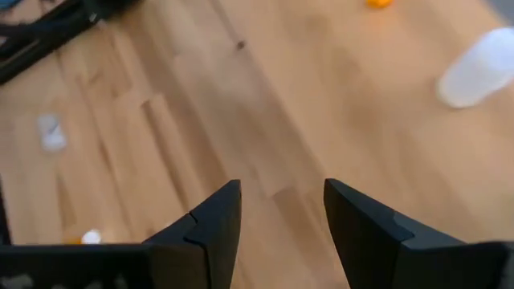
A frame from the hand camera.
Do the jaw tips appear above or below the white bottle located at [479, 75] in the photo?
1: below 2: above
1

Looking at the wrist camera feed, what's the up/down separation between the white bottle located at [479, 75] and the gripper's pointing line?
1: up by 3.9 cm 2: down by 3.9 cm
1

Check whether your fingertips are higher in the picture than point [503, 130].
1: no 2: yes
1

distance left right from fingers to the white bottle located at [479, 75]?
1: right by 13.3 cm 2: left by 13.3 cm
1

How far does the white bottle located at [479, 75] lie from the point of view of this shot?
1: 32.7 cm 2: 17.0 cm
2

